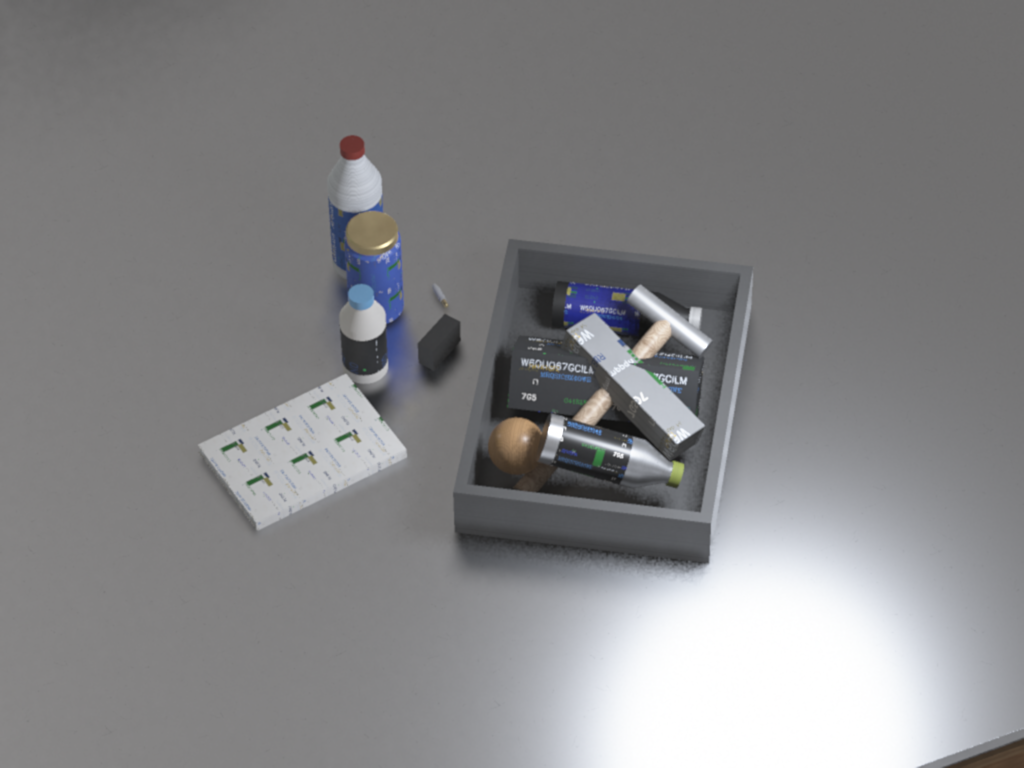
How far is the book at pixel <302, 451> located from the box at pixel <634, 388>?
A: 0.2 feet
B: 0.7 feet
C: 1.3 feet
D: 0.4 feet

C

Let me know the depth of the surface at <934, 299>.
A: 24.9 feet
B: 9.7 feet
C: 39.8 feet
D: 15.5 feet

D

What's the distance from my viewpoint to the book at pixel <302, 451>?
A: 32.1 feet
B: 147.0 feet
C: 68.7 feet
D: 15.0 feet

D

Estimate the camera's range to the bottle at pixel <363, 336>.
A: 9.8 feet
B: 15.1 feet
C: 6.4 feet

B

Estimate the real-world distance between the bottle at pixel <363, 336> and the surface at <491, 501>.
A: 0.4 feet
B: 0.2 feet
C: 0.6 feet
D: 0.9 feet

D

